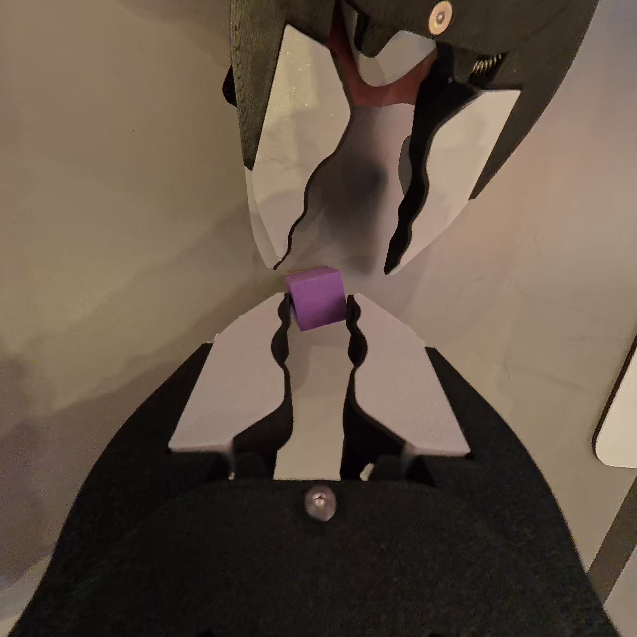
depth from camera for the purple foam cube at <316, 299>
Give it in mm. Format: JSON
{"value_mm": 126}
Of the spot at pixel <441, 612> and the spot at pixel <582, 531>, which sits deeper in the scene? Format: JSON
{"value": "spot at pixel <582, 531>"}
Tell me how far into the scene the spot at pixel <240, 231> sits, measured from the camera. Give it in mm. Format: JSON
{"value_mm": 164}
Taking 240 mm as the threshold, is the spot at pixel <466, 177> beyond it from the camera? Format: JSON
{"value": false}
